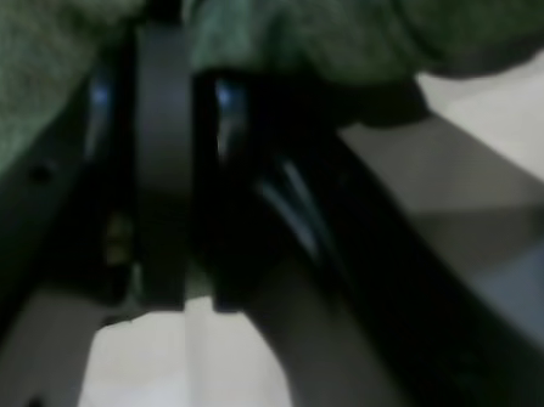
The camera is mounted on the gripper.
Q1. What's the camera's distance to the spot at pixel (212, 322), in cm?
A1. It's 13.3 centimetres away.

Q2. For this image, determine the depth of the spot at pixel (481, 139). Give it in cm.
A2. 9.1 centimetres, roughly.

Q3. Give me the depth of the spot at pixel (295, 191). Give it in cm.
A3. Depth: 8.1 centimetres.

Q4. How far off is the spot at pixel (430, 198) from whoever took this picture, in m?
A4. It's about 0.098 metres away.

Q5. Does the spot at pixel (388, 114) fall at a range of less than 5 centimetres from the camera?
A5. no

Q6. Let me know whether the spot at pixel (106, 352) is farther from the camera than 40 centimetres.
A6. no

